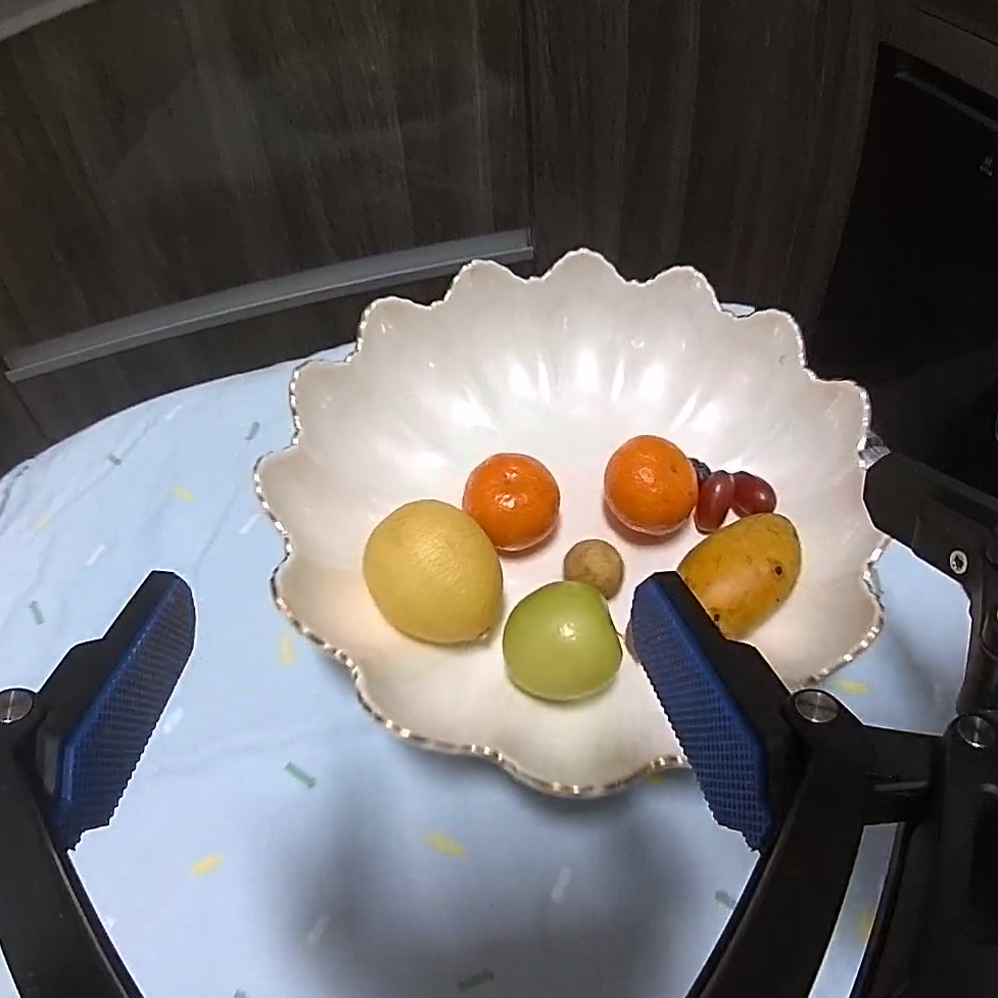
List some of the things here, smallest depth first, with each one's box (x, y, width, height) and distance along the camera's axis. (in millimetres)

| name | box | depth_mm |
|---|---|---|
| green apple | [503, 581, 119, 121] | 221 |
| yellow lemon | [363, 500, 141, 144] | 240 |
| small brown longan | [563, 538, 61, 62] | 258 |
| white scalloped bowl | [255, 250, 630, 547] | 358 |

